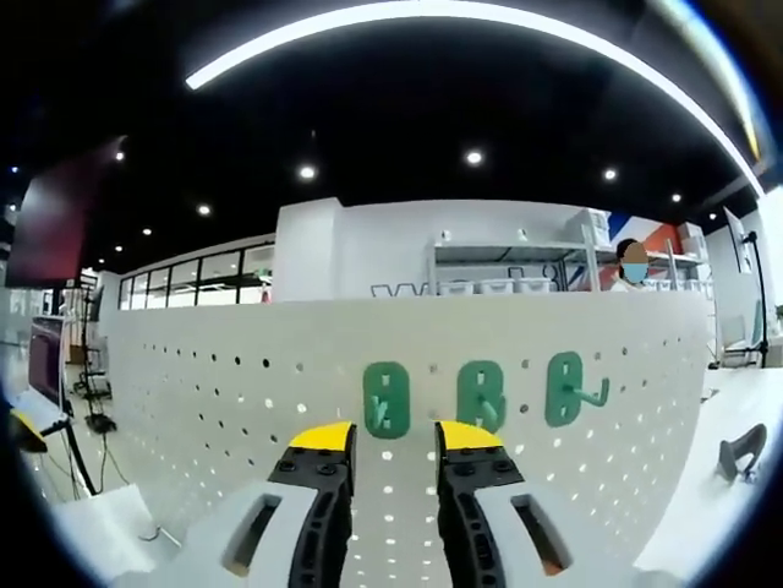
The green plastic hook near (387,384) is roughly 2.5cm across.
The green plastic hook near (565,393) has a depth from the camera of 12.0cm.
